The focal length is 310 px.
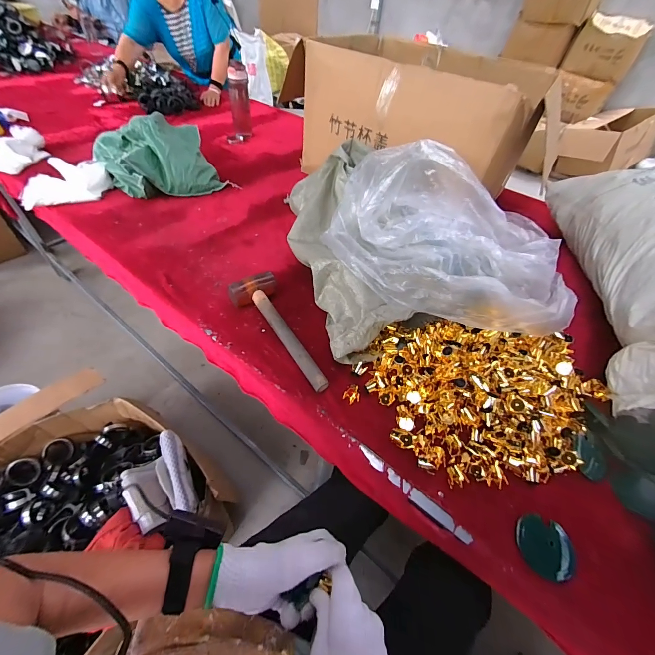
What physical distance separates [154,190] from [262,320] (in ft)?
2.116

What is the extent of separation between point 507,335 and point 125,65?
6.738 ft

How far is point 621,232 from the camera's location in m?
0.717

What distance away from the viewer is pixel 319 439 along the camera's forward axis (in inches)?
21.59

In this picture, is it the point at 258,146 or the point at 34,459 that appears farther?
the point at 258,146

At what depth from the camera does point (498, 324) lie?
62.2 centimetres

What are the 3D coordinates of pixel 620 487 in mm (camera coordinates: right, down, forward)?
(480, 262, 508)

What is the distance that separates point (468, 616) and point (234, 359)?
0.585 m

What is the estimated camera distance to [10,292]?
167.7 cm

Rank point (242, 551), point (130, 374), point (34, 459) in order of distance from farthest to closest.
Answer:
1. point (130, 374)
2. point (34, 459)
3. point (242, 551)

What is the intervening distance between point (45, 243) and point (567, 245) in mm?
2219

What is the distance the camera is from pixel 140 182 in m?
0.911

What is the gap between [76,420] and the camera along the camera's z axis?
34.77 inches

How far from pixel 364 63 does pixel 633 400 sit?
1009 millimetres

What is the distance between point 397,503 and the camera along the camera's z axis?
1.558 feet

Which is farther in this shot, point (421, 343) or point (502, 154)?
point (502, 154)

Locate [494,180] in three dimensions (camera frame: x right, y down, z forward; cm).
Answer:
(47.7, -42.0, 88.8)

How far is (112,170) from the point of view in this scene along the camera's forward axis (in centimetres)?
93.4

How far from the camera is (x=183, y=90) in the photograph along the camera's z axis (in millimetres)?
1624

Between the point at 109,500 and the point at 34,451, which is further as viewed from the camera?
the point at 34,451

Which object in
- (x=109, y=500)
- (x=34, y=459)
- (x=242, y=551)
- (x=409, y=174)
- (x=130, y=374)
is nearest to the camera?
(x=242, y=551)

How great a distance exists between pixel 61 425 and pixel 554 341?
4.259ft

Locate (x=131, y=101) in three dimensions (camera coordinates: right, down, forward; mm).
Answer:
(-999, -1149, 1580)
